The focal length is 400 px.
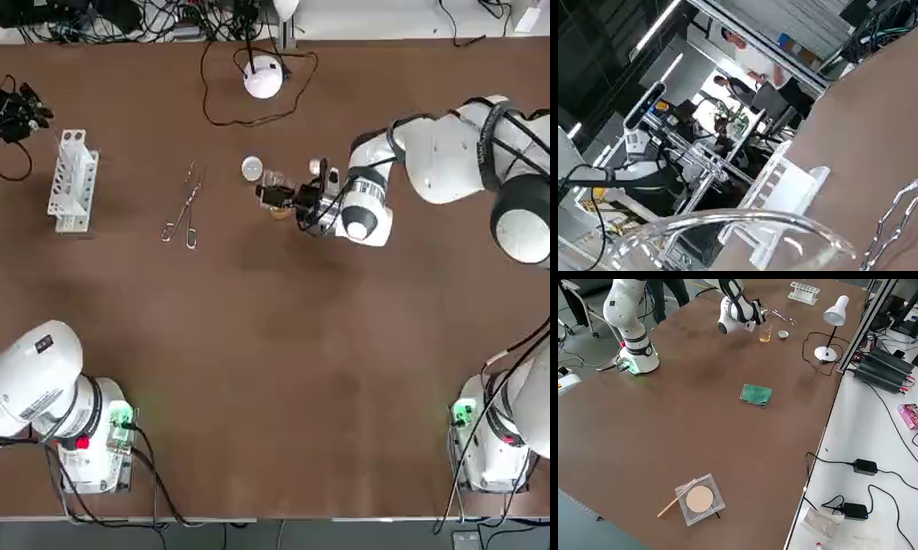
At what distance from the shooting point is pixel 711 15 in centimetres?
129.2

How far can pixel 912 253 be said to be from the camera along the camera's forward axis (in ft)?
1.17

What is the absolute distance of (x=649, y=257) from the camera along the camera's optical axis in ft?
0.49

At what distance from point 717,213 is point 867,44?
3.141 ft

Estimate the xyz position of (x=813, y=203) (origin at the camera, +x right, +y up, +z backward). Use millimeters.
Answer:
(135, -122, -706)

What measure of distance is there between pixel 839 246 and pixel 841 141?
2.190 feet

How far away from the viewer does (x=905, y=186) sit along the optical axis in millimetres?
431

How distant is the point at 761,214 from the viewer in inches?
6.72

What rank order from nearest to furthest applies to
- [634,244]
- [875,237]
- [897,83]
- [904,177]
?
1. [634,244]
2. [875,237]
3. [904,177]
4. [897,83]

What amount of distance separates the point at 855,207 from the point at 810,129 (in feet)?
2.01

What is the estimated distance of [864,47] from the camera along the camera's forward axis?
1.04m

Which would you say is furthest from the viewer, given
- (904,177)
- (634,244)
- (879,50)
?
(879,50)

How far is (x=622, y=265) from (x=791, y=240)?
0.07m

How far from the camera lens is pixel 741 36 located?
1.30m

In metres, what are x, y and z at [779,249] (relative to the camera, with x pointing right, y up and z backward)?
(0.017, -0.046, -0.161)

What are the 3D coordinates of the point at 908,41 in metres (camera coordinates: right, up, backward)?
(0.353, 0.196, -0.812)

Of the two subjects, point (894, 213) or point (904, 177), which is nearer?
point (894, 213)

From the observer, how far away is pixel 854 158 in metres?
0.66

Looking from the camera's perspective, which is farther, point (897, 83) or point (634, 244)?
point (897, 83)

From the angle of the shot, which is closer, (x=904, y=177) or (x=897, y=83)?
(x=904, y=177)

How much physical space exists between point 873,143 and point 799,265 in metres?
0.54

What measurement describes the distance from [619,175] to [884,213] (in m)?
0.44

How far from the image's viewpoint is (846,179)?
631 millimetres
